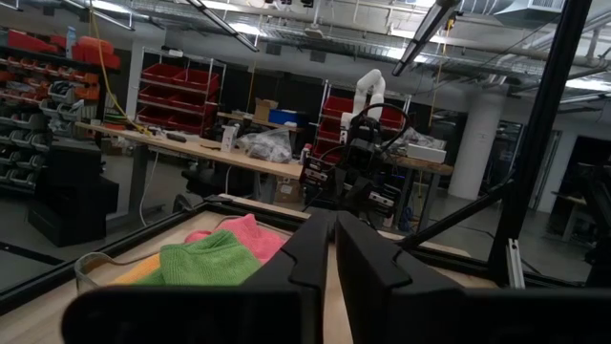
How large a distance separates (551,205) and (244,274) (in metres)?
6.141

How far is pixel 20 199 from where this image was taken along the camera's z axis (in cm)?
267.4

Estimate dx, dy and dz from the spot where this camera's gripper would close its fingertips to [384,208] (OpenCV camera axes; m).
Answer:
(0.127, 0.042, 0.448)

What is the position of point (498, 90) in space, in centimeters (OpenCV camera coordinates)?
(305.8, -135.7, 491.0)

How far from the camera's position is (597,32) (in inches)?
140.68

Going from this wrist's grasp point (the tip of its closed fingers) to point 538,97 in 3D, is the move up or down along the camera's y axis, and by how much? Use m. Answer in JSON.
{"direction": "up", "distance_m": 0.188}

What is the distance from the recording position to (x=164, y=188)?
11.011 ft

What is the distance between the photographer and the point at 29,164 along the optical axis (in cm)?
261.3

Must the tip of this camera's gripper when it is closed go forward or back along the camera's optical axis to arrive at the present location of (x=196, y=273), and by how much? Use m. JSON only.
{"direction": "forward", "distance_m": 0.193}

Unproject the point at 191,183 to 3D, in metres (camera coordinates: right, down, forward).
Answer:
(-1.102, 0.084, 2.916)

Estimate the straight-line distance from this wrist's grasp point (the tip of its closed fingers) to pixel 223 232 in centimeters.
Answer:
27.7

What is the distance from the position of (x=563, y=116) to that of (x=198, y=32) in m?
6.177

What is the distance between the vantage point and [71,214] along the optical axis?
2.182m

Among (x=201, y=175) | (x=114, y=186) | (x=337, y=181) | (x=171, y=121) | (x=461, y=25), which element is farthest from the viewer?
(x=171, y=121)

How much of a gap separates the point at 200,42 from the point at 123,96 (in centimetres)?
152.5

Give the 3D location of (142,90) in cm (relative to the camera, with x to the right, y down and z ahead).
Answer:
(-256.5, -131.4, 476.3)

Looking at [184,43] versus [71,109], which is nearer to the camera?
[71,109]

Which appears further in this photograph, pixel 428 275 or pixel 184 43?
pixel 184 43

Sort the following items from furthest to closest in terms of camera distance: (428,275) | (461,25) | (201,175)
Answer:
(461,25)
(201,175)
(428,275)

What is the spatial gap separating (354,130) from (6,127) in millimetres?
3480

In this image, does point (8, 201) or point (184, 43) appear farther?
point (184, 43)

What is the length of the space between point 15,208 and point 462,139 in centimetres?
565.7

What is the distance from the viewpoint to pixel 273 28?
5.016m

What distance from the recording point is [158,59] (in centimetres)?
497.2

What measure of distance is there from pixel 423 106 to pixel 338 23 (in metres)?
1.951

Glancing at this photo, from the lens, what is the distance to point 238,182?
2654mm

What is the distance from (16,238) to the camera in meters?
2.147
